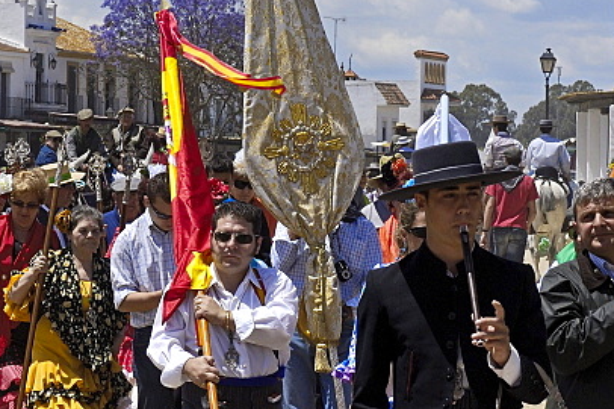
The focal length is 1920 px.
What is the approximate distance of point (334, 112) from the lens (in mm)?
10233

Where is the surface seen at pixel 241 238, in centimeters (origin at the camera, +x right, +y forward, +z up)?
(-29, 854, -15)

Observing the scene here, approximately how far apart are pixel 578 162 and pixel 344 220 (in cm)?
3806

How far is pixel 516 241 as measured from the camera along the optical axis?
21.0m

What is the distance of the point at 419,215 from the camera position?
10.0 meters

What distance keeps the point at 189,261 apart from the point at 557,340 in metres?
2.68

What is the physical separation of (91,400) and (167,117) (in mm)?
3157

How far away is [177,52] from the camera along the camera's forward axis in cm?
1012

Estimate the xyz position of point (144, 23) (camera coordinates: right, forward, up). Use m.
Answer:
(-6.10, 72.53, 6.77)

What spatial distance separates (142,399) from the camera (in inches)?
427

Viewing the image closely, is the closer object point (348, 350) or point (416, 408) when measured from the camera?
point (416, 408)

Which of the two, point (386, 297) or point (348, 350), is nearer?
point (386, 297)

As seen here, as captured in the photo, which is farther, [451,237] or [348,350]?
[348,350]

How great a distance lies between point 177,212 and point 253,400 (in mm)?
1130

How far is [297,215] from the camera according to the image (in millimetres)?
10151

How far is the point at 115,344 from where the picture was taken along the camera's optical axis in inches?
488

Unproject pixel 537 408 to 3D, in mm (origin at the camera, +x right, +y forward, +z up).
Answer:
(2049, 16983, -1806)

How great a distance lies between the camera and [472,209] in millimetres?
6040

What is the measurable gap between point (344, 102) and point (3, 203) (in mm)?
4334

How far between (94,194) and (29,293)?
365 centimetres

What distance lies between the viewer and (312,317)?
10.2m
